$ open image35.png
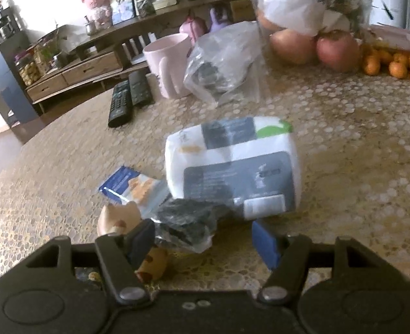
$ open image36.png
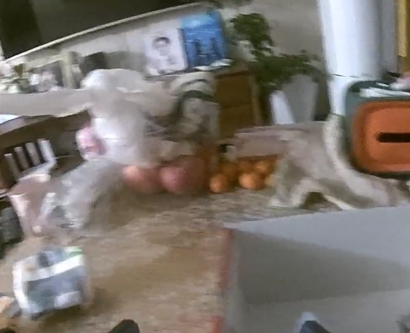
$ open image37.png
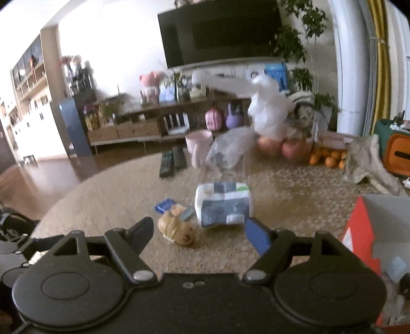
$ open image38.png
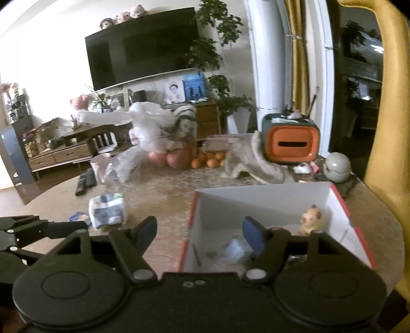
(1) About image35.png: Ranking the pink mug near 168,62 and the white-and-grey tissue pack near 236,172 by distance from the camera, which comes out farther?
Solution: The pink mug
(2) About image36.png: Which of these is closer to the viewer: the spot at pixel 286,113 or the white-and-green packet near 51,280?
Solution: The white-and-green packet near 51,280
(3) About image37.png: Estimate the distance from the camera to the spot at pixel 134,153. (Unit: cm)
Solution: 208.4 cm
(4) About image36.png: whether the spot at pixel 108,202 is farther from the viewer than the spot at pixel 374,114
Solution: Yes
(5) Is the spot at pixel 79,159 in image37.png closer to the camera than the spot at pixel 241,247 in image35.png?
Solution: No
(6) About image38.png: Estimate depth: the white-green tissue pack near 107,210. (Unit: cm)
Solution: 44.1 cm
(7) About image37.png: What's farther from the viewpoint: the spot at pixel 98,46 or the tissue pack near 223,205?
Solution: The spot at pixel 98,46
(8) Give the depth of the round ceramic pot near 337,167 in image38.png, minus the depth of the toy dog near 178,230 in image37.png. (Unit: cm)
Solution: 10.5 cm
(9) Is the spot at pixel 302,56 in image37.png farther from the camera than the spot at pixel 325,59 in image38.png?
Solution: Yes
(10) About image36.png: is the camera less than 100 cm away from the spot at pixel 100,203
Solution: Yes
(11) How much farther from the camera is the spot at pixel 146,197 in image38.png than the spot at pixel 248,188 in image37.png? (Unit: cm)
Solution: 19.2 cm
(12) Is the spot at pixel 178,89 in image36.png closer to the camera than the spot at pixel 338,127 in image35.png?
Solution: No
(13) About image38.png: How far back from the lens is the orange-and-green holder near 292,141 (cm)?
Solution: 54.0 cm
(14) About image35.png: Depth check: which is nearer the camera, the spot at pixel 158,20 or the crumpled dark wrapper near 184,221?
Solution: The crumpled dark wrapper near 184,221
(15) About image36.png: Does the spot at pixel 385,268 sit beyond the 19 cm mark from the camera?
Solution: Yes
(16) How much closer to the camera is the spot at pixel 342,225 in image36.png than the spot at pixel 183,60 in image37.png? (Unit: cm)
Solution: 134.1 cm
